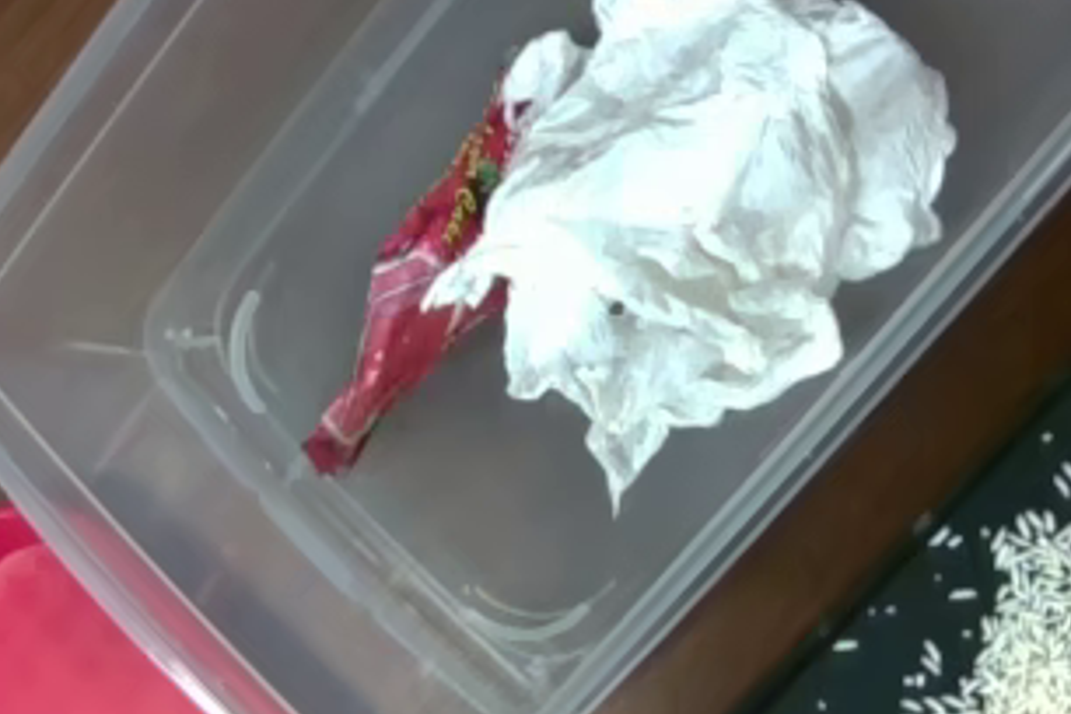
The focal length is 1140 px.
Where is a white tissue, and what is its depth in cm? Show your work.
Position in the image: (726, 162)
Edge pixels: (510, 366), (878, 17)
Size in pixels = sqrt((878 - 510)**2 + (366 - 17)**2) = 507 px
Physical size ~ 13.1 cm
Depth = focal length * physical size / size in pixels = 1140 * 13.1 / 507 = 29.5 cm
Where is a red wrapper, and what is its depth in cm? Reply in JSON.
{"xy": [414, 334], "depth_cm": 32.9}
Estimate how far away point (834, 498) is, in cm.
31.7
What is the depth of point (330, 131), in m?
0.356
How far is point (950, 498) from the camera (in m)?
0.305
